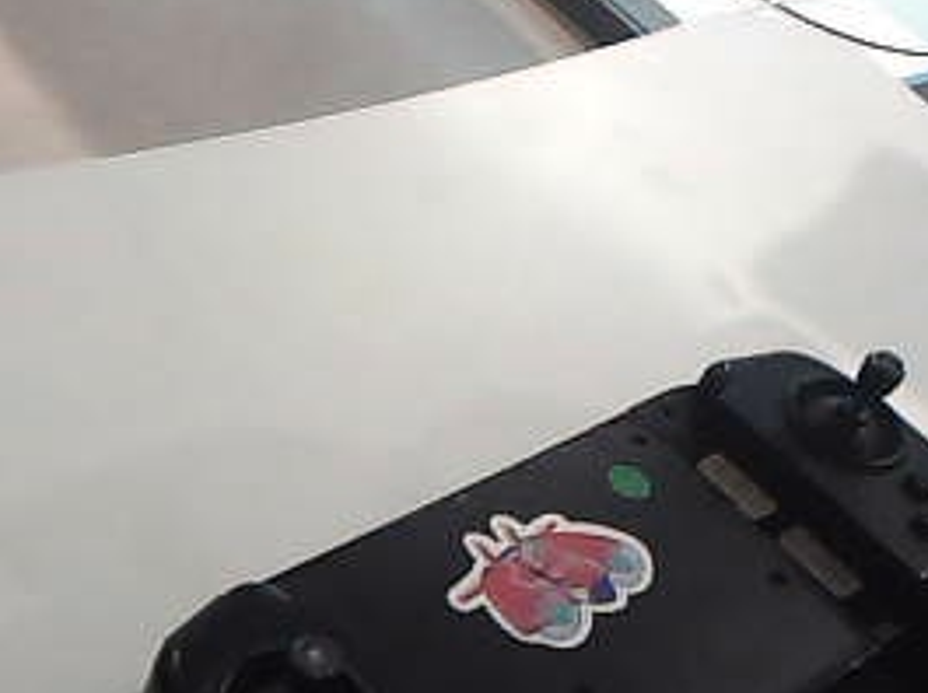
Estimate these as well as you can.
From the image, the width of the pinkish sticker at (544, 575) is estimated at 3.5 centimeters.
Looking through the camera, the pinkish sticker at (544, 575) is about 34.0 centimeters away.
